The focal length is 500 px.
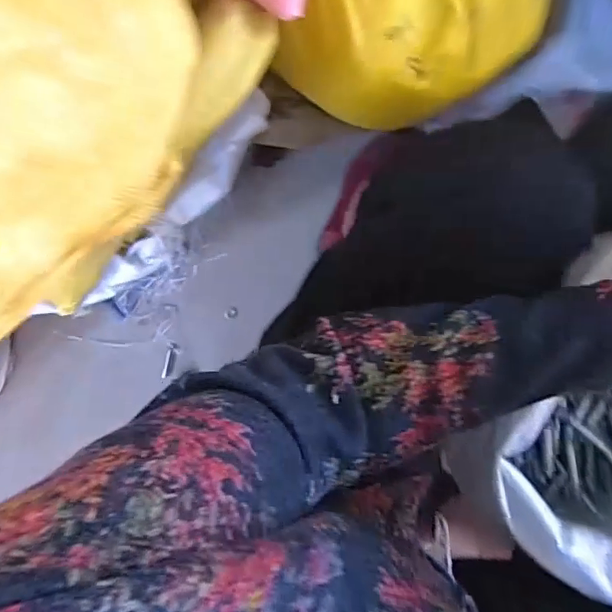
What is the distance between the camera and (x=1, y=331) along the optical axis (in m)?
0.194

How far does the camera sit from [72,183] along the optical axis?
199mm

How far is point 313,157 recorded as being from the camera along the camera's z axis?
73.2 centimetres

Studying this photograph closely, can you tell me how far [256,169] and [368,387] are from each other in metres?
0.524

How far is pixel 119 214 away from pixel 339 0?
10.51 inches

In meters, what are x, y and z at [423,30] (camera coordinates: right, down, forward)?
(0.091, -0.213, 0.369)

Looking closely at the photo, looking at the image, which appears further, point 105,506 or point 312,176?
point 312,176

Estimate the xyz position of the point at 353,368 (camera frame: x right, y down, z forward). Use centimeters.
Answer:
(2.6, 3.4, 31.0)

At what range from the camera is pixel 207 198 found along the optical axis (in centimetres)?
47.6

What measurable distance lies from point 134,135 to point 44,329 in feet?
2.074

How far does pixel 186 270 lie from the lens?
30.22 inches

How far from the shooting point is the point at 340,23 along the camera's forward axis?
36.5 cm

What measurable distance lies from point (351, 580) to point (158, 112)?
0.723ft

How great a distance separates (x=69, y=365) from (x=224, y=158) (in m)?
0.483

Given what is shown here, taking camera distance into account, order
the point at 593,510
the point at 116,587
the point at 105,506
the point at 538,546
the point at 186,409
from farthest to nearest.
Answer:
1. the point at 593,510
2. the point at 538,546
3. the point at 186,409
4. the point at 105,506
5. the point at 116,587

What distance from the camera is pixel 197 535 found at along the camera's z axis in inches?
7.13

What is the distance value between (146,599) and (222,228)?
67.1 cm

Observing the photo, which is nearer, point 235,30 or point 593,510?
point 235,30

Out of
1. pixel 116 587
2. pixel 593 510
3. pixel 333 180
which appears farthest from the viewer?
pixel 333 180

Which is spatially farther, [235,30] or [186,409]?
[235,30]

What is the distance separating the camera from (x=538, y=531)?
44.7 cm

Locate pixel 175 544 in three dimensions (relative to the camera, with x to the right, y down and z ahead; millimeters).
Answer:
(-44, 76, 173)

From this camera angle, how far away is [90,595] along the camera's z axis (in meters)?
0.128
